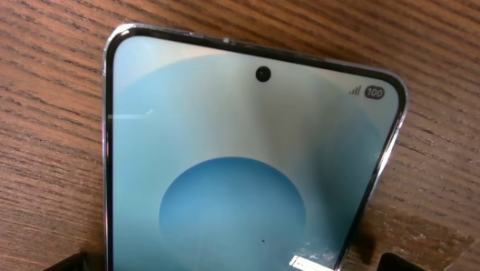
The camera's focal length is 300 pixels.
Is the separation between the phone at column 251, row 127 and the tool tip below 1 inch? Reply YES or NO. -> NO
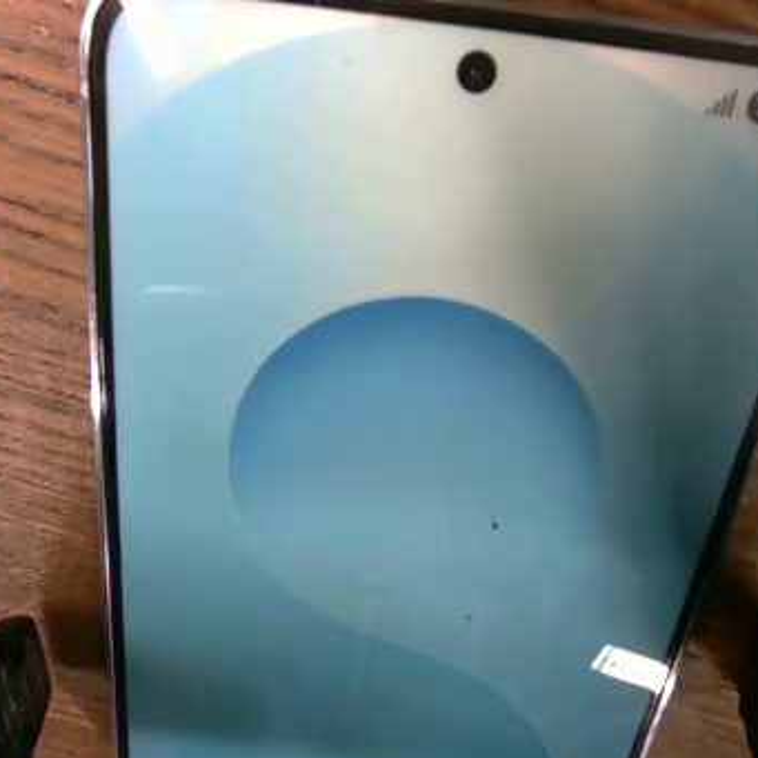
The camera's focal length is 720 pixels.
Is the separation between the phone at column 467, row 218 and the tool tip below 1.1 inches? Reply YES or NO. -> NO
